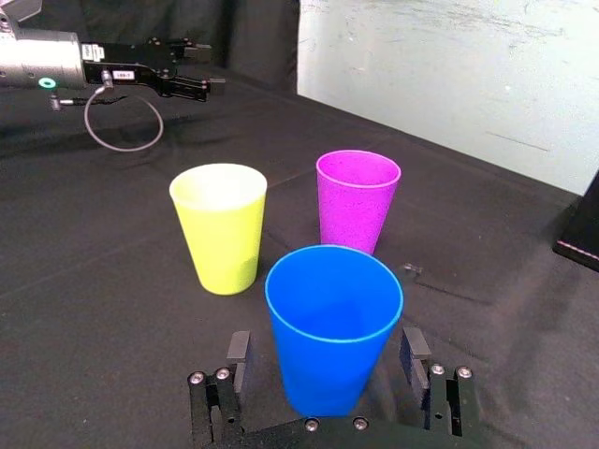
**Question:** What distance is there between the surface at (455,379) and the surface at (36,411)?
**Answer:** 21.5 centimeters.

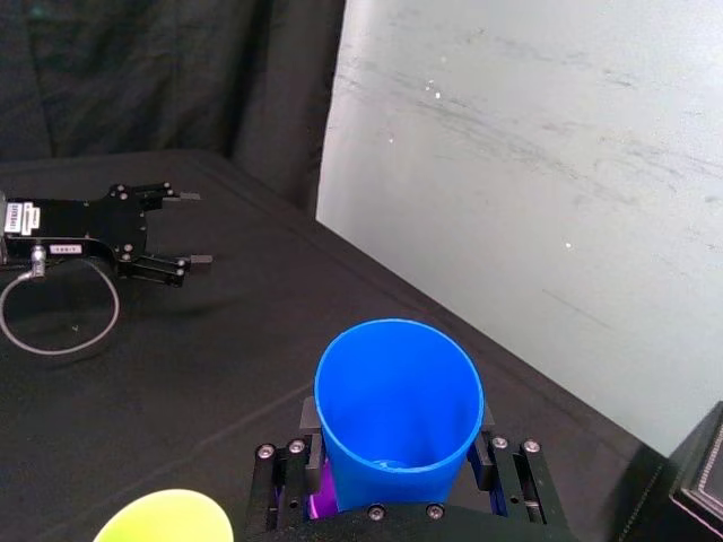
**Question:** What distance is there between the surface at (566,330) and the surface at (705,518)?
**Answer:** 47.4 centimeters.

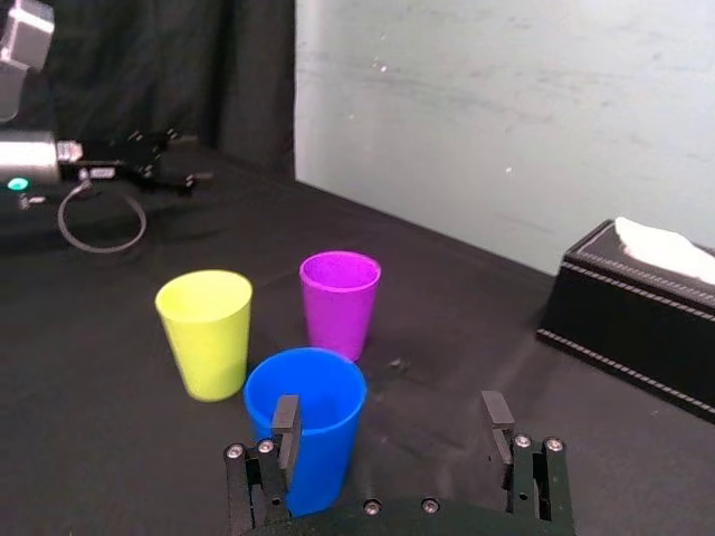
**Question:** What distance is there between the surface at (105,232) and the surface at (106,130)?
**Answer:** 39.9 centimeters.

